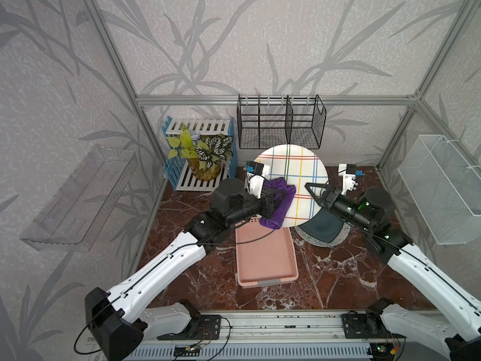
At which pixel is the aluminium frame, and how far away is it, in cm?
(279, 99), 93.8 cm
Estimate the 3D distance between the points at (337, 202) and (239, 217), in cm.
26.1
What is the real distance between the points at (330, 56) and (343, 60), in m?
0.06
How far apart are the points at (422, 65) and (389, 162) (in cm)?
47.7
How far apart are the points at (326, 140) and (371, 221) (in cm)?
70.3
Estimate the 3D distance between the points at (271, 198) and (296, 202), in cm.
11.5
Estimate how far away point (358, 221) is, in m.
0.58
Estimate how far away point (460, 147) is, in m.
0.76
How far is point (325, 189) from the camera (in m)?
0.62
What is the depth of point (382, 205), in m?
0.50
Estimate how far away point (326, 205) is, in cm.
58.6
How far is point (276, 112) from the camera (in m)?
1.04
